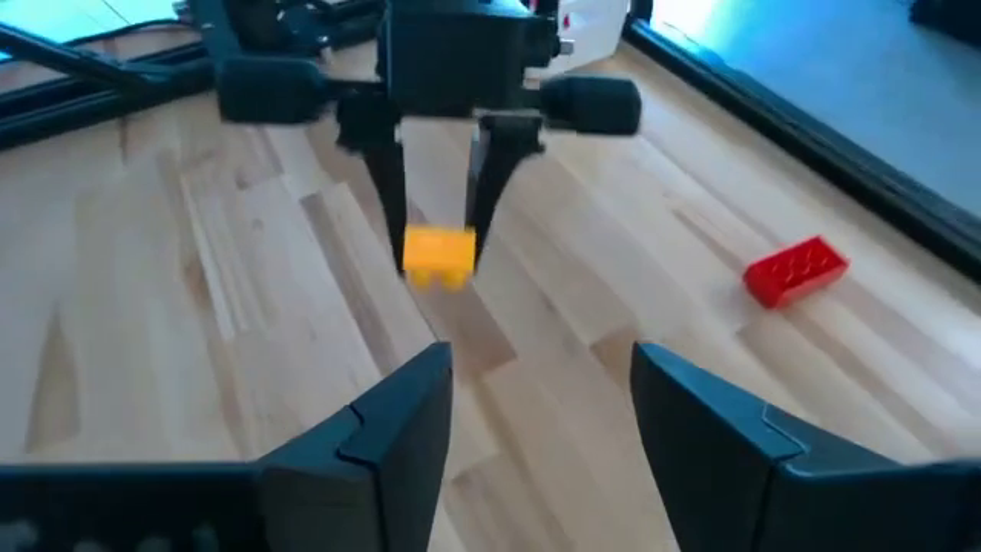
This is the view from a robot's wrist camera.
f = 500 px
1. how wide the red block located at (x=808, y=266) is? In cm, please.
About 3.5 cm
2. Which is at less depth: the red block located at (x=808, y=266) or the yellow block located at (x=440, y=247)?
The yellow block
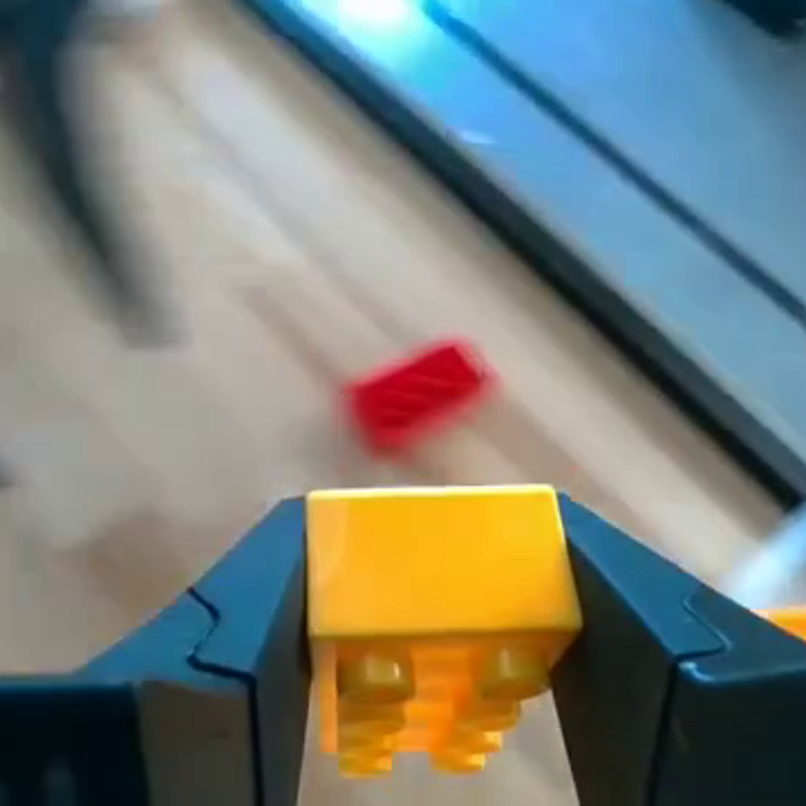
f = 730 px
3. Which is at less depth: the red block located at (x=410, y=399) or the yellow block located at (x=444, y=616)?
The yellow block
